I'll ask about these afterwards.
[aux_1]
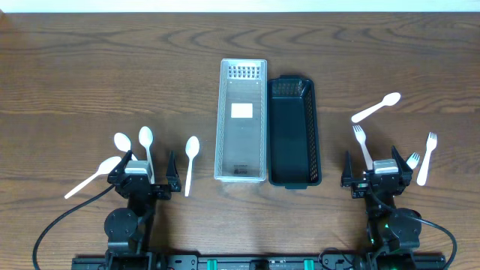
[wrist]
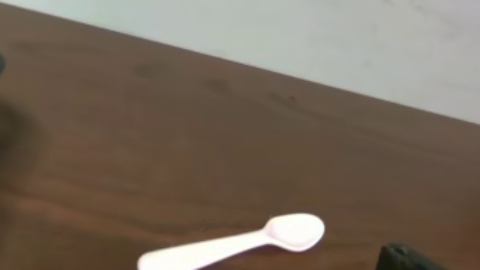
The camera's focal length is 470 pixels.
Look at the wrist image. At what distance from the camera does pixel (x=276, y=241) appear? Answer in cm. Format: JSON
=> {"result_cm": 36.6}
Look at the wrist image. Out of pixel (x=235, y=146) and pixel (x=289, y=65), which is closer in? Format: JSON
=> {"result": "pixel (x=235, y=146)"}
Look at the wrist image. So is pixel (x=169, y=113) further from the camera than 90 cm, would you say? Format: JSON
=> {"result": false}
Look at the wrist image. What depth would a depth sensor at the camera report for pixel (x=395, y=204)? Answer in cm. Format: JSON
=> {"result_cm": 47.6}
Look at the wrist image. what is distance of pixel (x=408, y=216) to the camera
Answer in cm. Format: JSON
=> {"result_cm": 46.7}
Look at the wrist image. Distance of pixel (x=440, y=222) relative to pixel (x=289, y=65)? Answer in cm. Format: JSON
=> {"result_cm": 26.3}
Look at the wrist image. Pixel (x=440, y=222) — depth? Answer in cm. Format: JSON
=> {"result_cm": 47.8}
